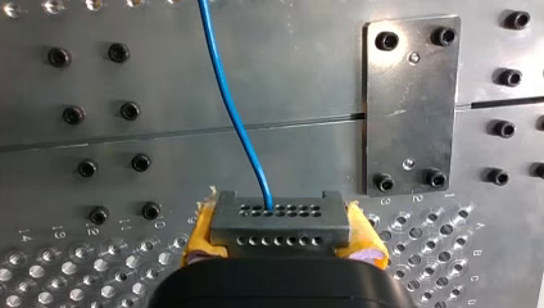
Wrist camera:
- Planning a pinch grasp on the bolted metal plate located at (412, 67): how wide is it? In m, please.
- 0.049 m
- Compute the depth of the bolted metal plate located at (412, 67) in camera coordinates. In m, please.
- 0.211 m
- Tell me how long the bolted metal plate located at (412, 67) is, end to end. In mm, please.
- 98 mm
